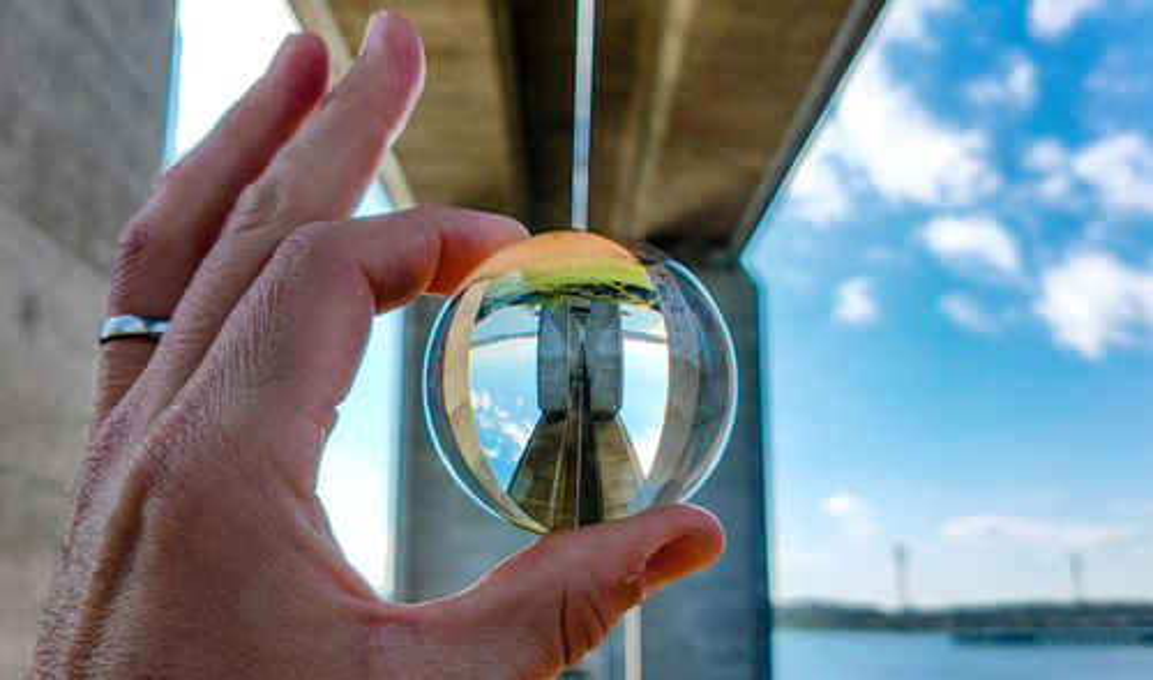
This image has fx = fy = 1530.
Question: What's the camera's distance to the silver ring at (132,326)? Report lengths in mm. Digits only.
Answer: 364

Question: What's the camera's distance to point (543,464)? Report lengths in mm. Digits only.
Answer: 317

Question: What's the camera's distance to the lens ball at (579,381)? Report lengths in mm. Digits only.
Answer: 318

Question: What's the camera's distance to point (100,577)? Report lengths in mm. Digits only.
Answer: 304

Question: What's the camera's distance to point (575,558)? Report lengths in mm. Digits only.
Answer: 311

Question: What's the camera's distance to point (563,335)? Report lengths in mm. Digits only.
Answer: 318

